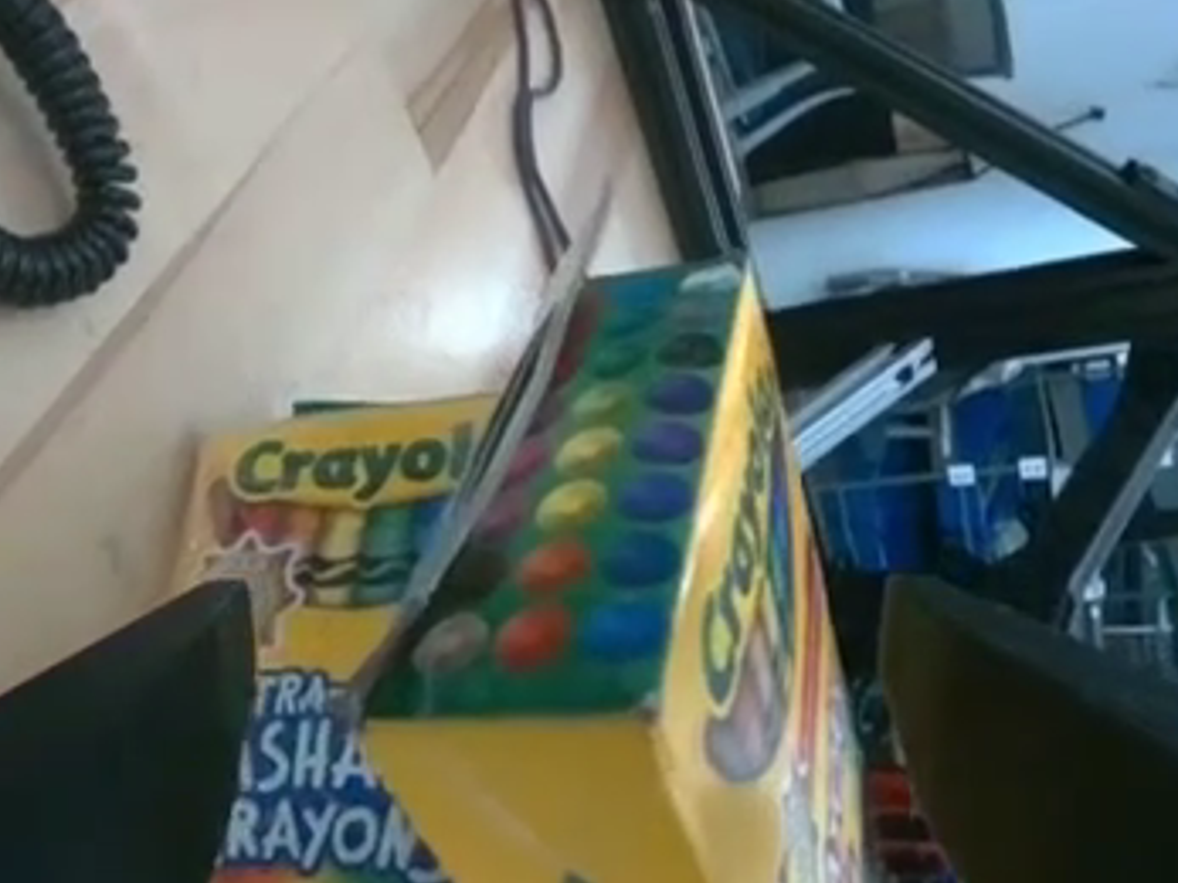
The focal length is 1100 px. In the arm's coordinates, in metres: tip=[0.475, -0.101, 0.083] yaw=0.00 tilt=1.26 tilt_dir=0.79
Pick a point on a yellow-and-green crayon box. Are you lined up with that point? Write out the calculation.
Yellow-and-green crayon box: at (605, 725)
Spot straight below the gripper: (584, 623)
Gap right in the picture ≈ -0.017 m
Gap up in the picture ≈ -0.012 m
Picture right, in the arm's axes = (cos(yaw), sin(yaw)) = (cos(0.00), sin(0.00)) = (1.000, 0.000)
Picture up, in the arm's axes = (-sin(yaw), cos(yaw)) = (0.000, 1.000)
Move = gap right * picture right + gap up * picture up = -0.017 * (1.000, 0.000) + (-0.012) * (0.000, 1.000) = (-0.017, -0.012) m
Goal = tip + move = (0.475, -0.101) + (-0.017, -0.012) = (0.458, -0.113) m
Distance to move = sqrt((-0.017)^2 + (-0.012)^2) = 0.021 m
Lined up (within 0.02 m)? 0.021 >= 0.02, so no
